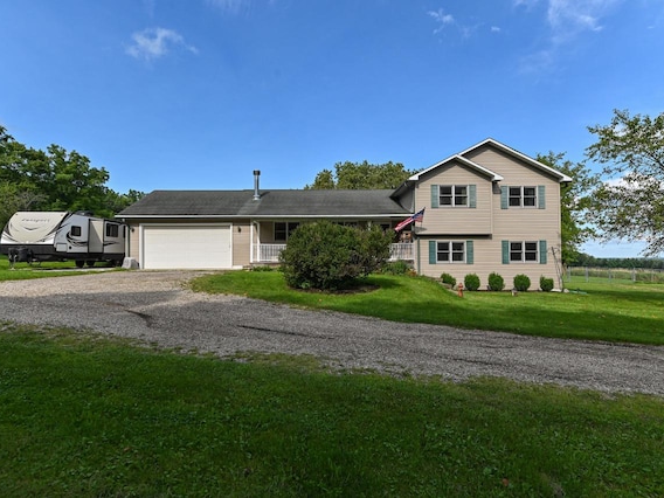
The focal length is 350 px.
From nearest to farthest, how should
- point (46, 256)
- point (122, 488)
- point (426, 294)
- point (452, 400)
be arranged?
point (122, 488) → point (452, 400) → point (426, 294) → point (46, 256)

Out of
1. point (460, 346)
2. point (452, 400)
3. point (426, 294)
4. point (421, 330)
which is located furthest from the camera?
point (426, 294)

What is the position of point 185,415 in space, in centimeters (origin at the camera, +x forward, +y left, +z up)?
(306, 128, -145)

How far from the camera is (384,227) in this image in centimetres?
2007

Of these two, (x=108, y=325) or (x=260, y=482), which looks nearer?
(x=260, y=482)

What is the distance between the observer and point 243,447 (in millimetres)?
2634

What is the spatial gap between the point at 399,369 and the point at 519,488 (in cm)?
246

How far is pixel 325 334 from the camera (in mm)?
6741

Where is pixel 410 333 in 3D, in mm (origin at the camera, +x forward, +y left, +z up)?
(7243, -1613, -1732)

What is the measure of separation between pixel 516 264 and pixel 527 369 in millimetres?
14794

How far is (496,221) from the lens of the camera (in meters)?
18.3

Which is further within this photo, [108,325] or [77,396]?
[108,325]

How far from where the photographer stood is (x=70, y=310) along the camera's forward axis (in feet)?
24.8

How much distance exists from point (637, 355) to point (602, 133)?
14935 millimetres

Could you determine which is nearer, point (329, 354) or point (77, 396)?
point (77, 396)

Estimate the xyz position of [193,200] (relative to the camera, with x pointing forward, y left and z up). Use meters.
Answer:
(20.56, 8.12, 2.85)

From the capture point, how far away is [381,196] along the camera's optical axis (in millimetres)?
21709

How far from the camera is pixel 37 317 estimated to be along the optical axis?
669 cm

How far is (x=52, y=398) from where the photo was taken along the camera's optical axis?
3.26 meters

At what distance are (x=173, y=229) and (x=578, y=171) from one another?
3317 centimetres

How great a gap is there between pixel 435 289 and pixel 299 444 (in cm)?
1222

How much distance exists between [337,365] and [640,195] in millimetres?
17521

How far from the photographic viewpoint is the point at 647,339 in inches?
294
